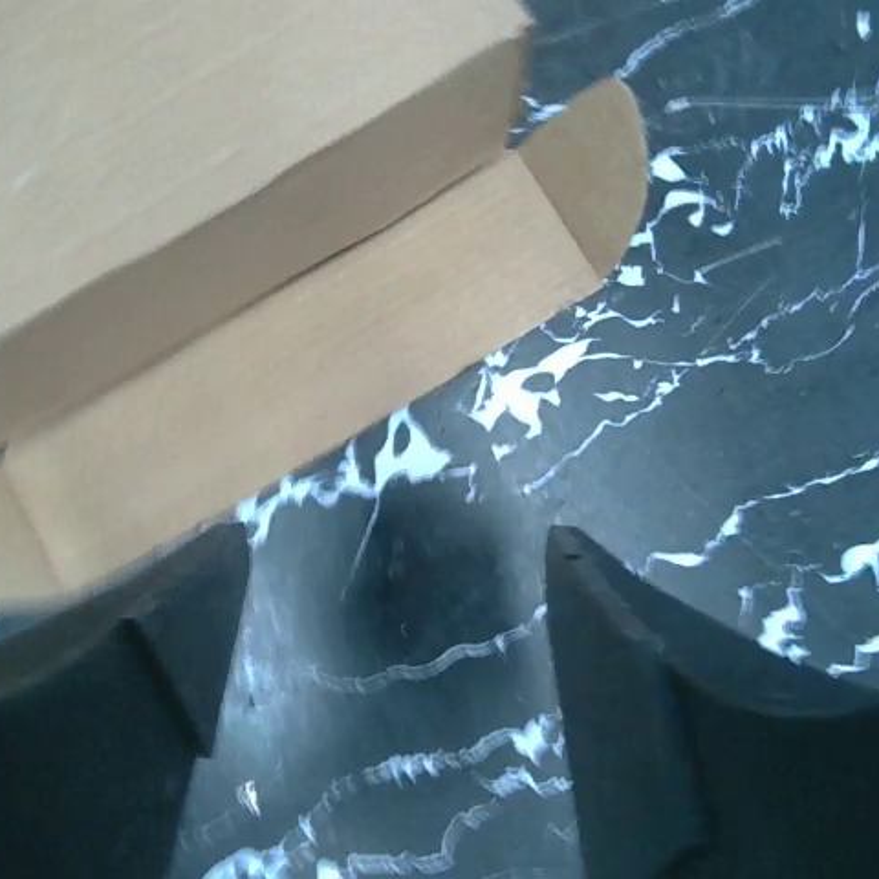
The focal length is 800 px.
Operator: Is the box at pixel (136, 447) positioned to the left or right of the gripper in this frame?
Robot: Left
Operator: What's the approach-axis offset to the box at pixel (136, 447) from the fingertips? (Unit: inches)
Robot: About 2.6 inches
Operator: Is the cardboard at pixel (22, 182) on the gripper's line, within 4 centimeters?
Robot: No
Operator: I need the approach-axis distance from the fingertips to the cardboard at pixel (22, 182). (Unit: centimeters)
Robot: About 8.2 centimeters
